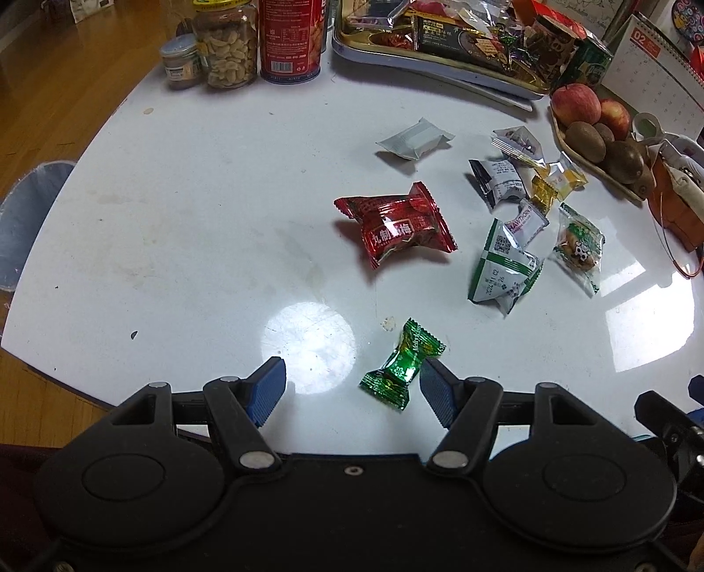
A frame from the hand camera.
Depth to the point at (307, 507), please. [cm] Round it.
The point at (307, 507) sits about 5 cm away.
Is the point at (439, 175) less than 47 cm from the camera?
Yes.
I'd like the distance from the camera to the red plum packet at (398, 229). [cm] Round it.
About 22 cm from the camera.
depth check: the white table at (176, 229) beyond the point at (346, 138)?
No.
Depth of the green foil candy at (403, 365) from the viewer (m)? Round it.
Looks like 0.21 m.
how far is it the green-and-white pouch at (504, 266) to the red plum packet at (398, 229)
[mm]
The distance is about 88 mm.
